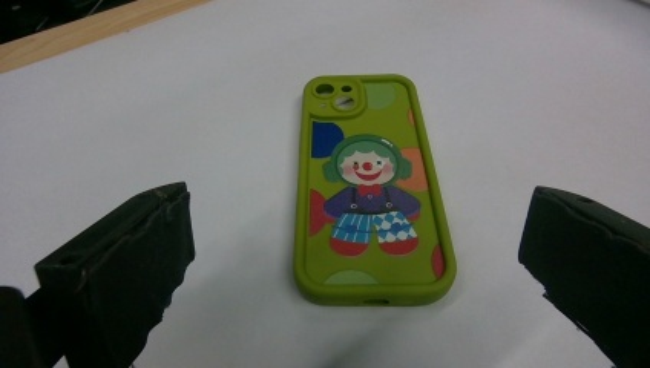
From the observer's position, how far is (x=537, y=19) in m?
0.279

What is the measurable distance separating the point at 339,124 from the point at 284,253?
0.085 metres

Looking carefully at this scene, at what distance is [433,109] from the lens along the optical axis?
8.81 inches

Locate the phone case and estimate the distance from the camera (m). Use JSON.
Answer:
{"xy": [371, 190], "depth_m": 0.177}

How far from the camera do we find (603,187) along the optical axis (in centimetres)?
18.4

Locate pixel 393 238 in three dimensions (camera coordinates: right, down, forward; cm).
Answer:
(3.3, 2.6, 16.1)

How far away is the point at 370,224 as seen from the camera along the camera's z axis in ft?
0.544

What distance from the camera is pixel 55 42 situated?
0.326 metres

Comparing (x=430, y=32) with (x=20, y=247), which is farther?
(x=430, y=32)

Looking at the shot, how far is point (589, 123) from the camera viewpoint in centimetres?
21.1

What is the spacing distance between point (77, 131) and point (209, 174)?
0.107 metres

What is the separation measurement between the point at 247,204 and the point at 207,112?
0.084 m

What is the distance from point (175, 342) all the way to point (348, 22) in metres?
0.268

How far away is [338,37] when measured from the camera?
0.276 m

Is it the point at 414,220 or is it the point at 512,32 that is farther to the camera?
the point at 512,32

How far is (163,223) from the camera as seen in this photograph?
0.076m

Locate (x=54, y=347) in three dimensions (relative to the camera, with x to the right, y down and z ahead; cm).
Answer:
(-4.7, 2.8, 5.7)
